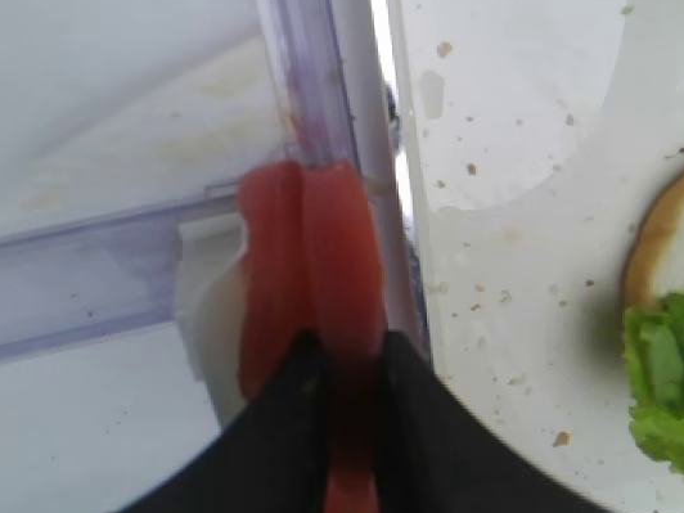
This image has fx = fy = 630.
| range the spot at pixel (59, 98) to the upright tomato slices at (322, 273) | 0.086 m |
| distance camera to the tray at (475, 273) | 0.184 m |
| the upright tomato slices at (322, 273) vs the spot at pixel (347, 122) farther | The spot at pixel (347, 122) |
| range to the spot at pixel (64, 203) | 0.160 m |
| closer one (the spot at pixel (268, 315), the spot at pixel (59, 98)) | The spot at pixel (268, 315) |
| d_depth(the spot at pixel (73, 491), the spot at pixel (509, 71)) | 0.046 m |
